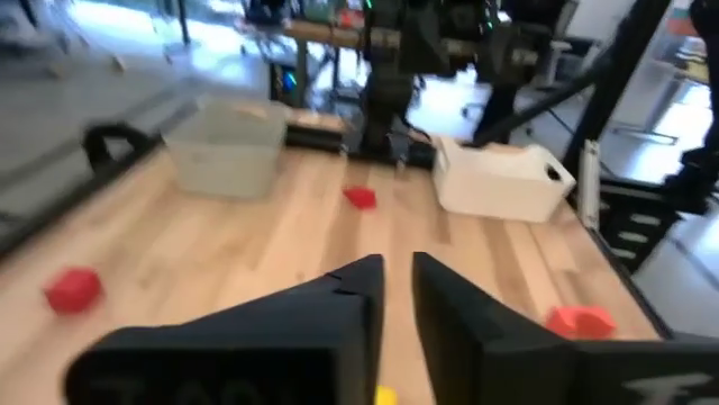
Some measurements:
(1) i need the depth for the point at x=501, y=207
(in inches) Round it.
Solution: 23 inches
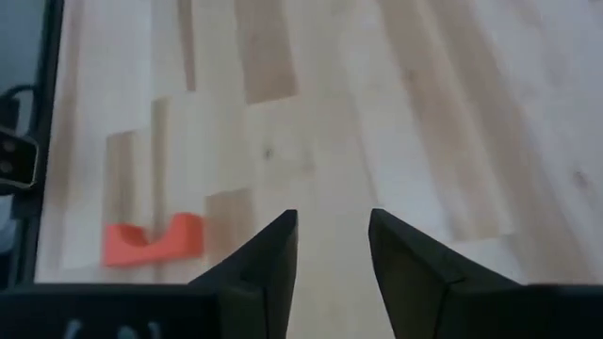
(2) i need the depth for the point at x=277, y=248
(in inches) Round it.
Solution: 3 inches
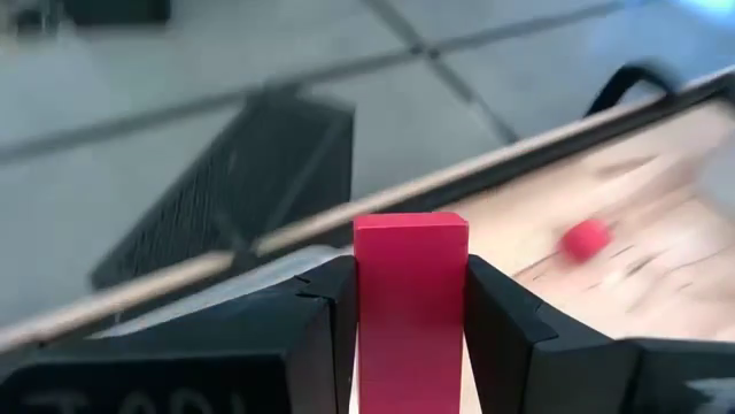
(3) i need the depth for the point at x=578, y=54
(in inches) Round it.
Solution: 87 inches
